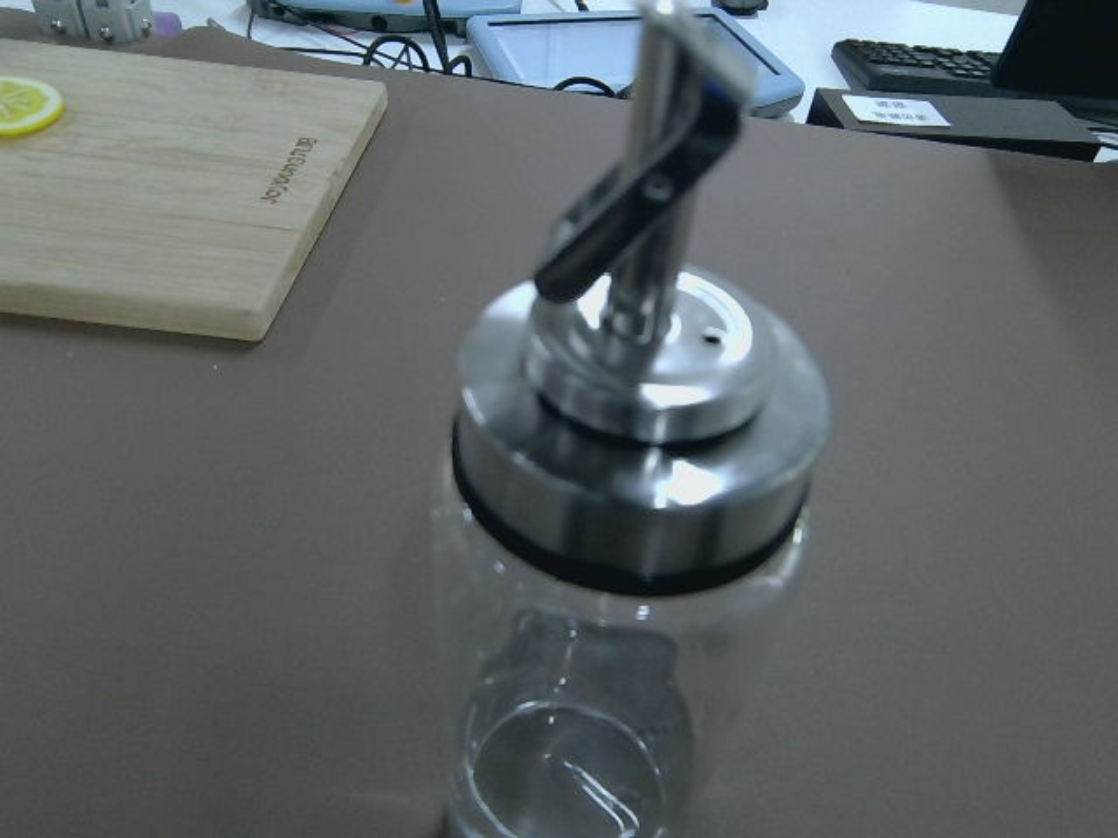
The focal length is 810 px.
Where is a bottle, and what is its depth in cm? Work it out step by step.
Pixel: (638, 435)
Edge pixels: (460, 403), (811, 463)
Size in the image = √((811 − 460)² + (463 − 403)²) = 356 px
True size ≈ 4.6 cm
Depth = focal length × true size ÷ size in the image = 810 × 4.6 ÷ 356 = 10.5 cm
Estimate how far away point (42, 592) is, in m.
0.26
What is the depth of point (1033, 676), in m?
0.27
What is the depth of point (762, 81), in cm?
77.9
